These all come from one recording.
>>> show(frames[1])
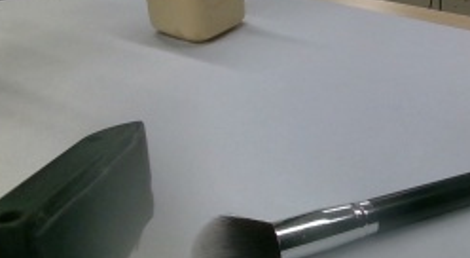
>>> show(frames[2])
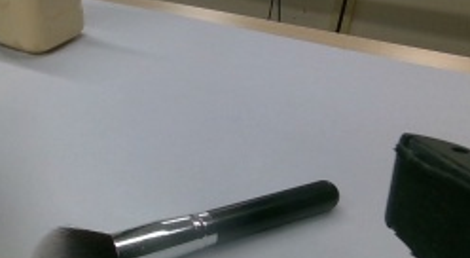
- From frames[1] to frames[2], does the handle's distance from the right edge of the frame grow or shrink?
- grow
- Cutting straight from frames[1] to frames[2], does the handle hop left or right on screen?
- left
